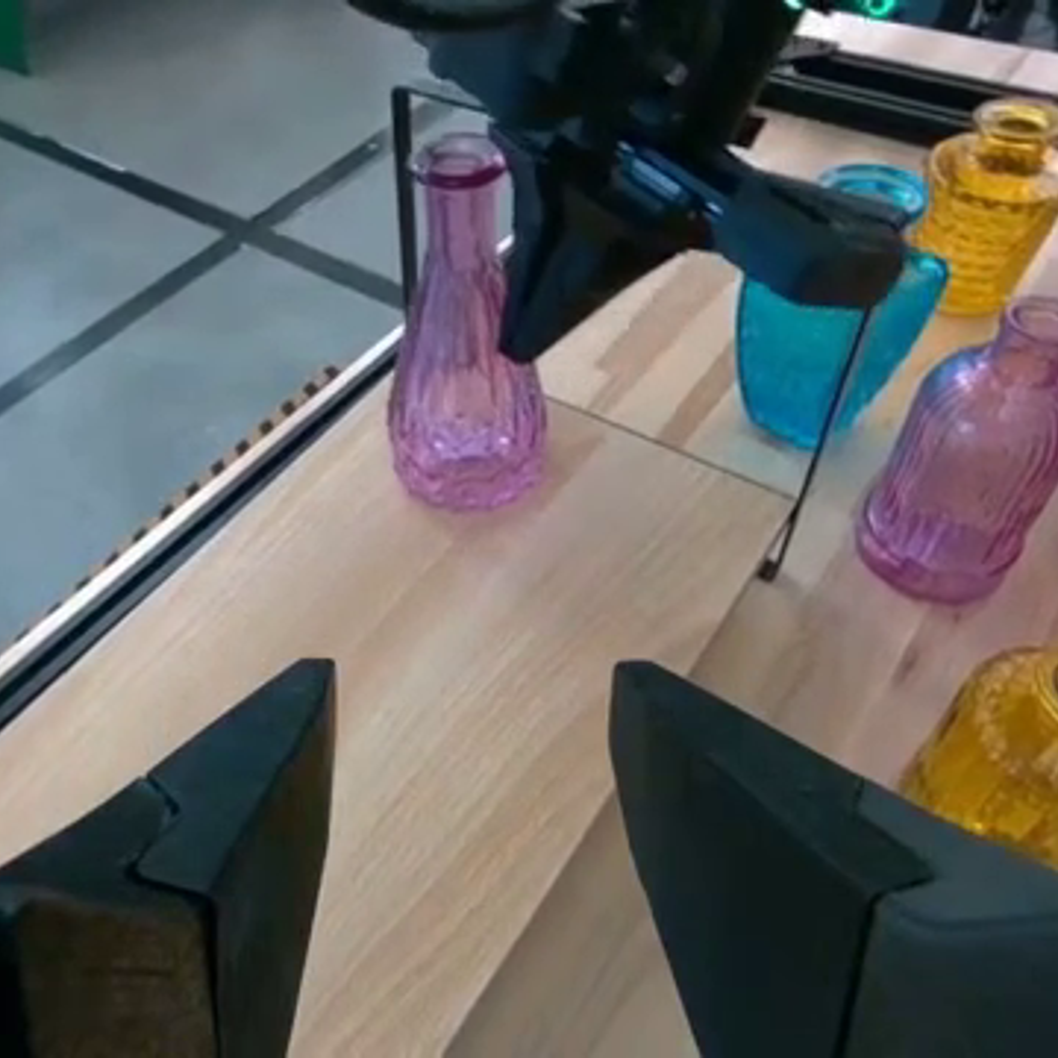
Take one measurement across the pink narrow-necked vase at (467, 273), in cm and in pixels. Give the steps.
Actual size ≈ 15.0 cm
Opposite edges: (467, 133), (467, 509)
Apparent size = 509 - 133 = 376 px
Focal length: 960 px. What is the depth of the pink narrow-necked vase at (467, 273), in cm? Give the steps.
Depth = focal length * actual size / apparent size = 960 * 15.0 / 376 = 38.3 cm
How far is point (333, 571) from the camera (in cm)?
39.3
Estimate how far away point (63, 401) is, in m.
1.875
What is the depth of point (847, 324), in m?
0.409
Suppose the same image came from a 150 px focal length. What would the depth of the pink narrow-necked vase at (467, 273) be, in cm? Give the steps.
Depth = focal length * actual size / apparent size = 150 * 15.0 / 376 = 6.0 cm
